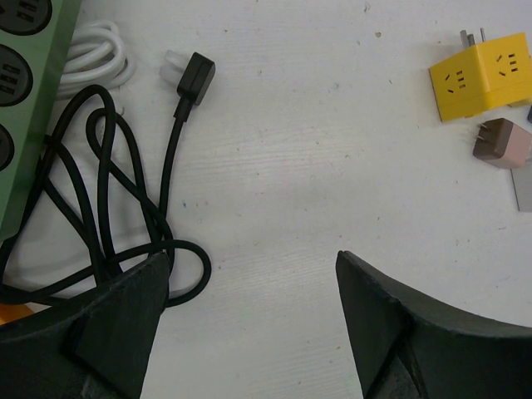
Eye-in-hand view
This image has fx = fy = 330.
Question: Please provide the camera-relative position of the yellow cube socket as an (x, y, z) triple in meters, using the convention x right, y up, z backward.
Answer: (0.189, 0.109, -0.279)

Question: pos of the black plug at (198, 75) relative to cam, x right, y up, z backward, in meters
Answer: (-0.055, 0.096, -0.245)

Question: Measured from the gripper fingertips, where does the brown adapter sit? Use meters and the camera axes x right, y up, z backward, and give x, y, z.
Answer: (0.244, 0.084, -0.177)

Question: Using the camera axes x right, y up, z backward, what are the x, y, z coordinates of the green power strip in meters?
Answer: (-0.144, 0.107, -0.196)

